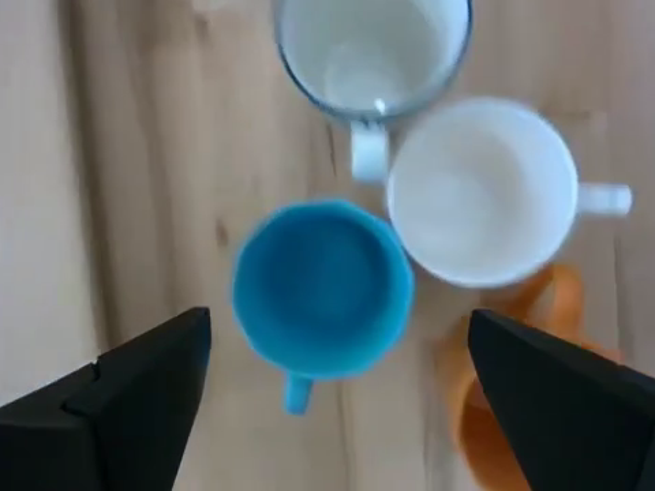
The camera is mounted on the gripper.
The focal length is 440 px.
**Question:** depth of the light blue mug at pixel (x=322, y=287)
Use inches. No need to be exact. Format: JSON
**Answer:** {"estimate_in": 12}

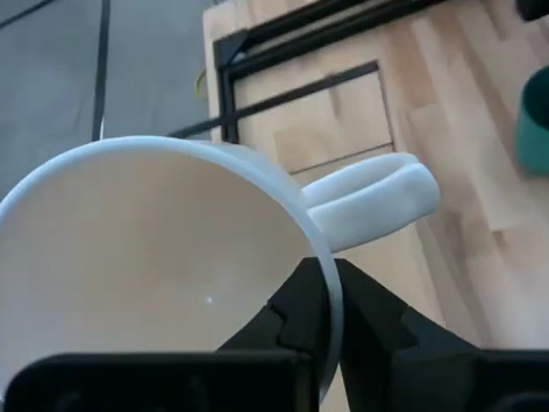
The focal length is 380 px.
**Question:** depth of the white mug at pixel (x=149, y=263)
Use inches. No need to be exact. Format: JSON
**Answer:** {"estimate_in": 5}

